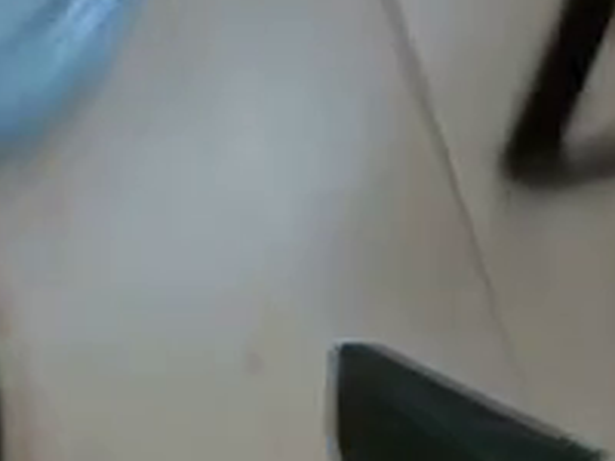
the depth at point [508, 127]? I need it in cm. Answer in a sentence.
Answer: Point [508, 127] lies at roughly 20.9 cm from the camera.
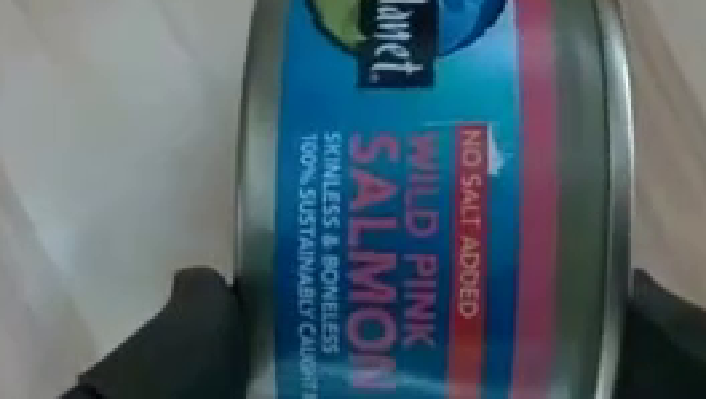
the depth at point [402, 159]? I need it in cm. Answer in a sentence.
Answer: Point [402, 159] lies at roughly 9.0 cm from the camera.
